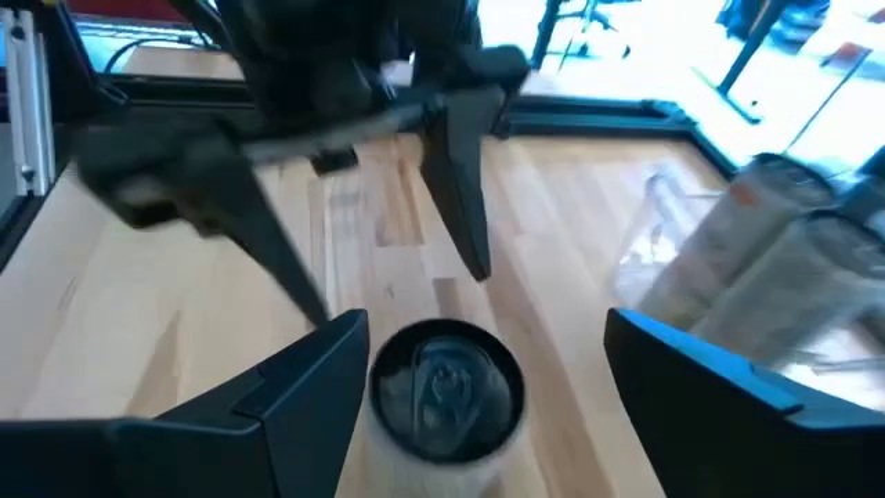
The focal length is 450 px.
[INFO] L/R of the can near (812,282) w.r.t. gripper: Right.
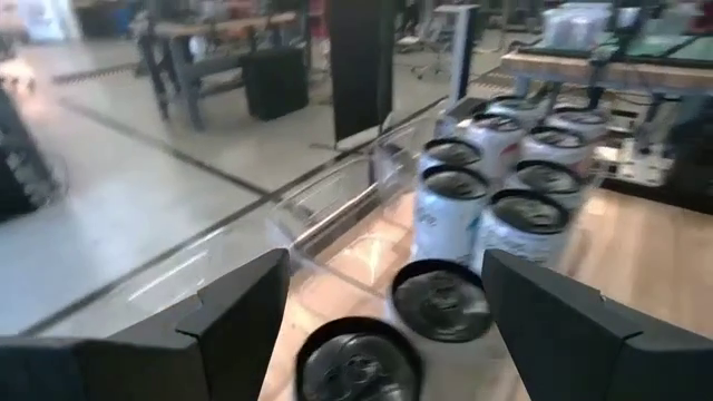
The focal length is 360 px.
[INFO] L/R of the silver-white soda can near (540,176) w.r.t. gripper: Right.
